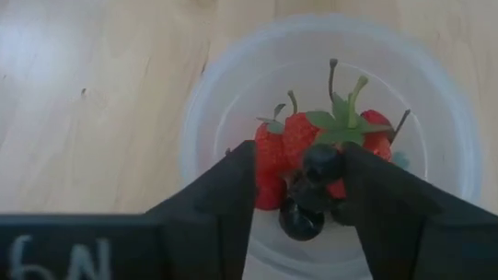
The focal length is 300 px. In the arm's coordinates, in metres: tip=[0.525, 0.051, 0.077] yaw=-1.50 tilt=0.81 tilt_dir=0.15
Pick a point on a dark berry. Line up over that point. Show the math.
Dark berry: pixel (323, 162)
Spot straight below the gripper: (298, 164)
Gap right in the picture ≈ 0.008 m
Gap up in the picture ≈ -0.002 m
Picture right, in the arm's axes = (cos(yaw), sin(yaw)) = (cos(-1.50), sin(-1.50)) = (0.071, -0.997)
Picture up, in the arm's axes = (-sin(yaw), cos(yaw)) = (0.997, 0.071)
Move = gap right · picture right + gap up · picture up = 0.008 · (0.071, -0.997) + (-0.002) · (0.997, 0.071) = (-0.001, -0.008) m
Target = tip + move = (0.525, 0.051) + (-0.001, -0.008) = (0.524, 0.043) m
Distance to move = √((-0.001)² + (-0.008)²) = 0.008 m
Already lined up (within 0.02 m)? 0.008 < 0.02, so yes
